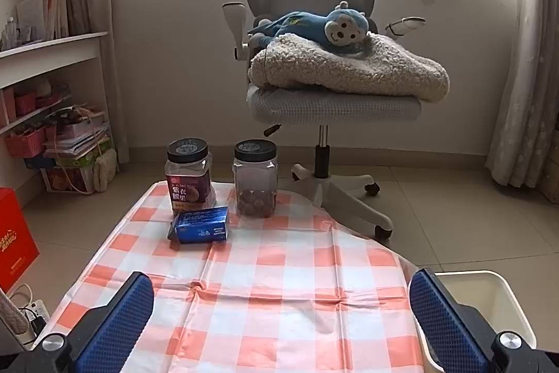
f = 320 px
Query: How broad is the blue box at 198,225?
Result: 6.9 cm wide.
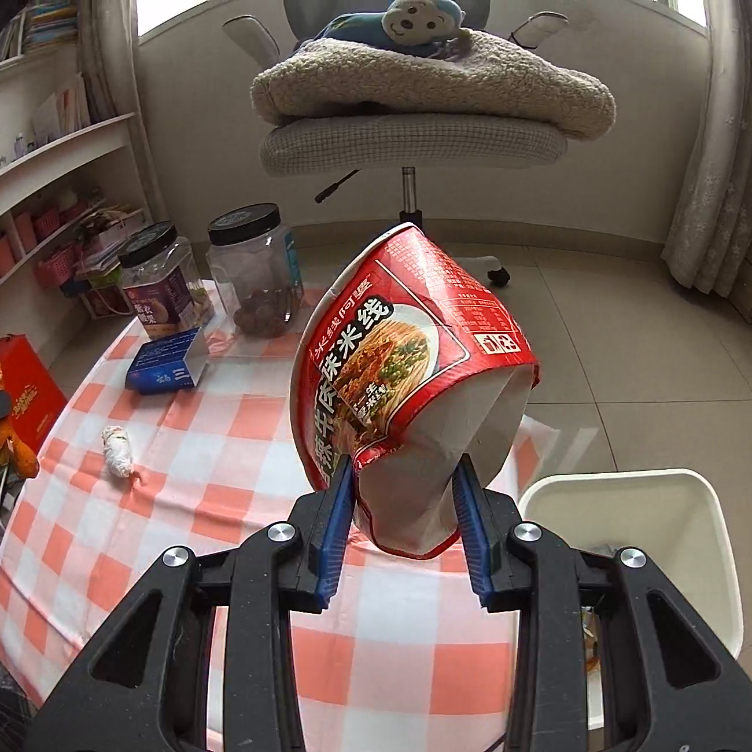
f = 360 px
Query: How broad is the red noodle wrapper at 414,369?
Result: 10.0 cm wide.
